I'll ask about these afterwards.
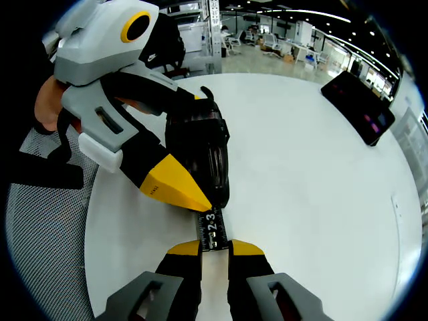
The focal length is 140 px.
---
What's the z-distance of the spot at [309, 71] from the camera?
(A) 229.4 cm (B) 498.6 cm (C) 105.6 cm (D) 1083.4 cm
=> A
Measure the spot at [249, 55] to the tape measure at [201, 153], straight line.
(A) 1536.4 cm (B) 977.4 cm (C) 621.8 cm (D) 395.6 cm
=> D
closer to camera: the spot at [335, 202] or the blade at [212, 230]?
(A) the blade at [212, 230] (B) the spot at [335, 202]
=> A
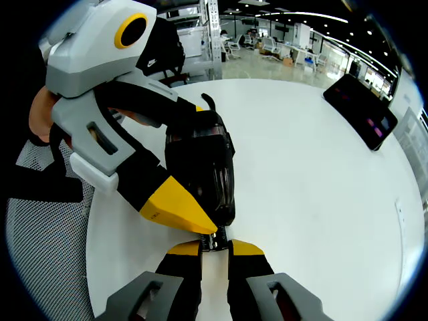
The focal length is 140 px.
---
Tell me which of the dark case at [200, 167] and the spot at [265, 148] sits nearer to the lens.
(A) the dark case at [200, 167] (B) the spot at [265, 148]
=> A
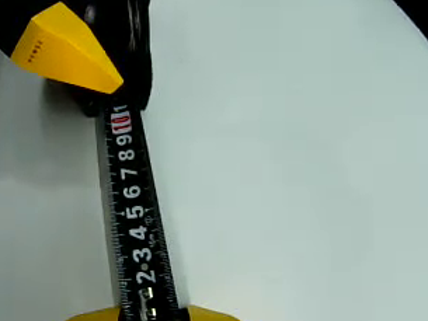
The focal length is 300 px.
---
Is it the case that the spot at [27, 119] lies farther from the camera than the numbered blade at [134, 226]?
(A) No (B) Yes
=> B
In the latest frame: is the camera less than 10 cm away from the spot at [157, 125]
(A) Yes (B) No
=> B
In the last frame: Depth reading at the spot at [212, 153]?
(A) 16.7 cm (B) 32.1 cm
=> A
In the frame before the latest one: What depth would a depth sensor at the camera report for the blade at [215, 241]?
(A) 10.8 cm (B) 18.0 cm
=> A
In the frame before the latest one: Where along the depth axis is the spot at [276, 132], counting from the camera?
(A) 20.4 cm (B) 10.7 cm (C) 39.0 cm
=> A
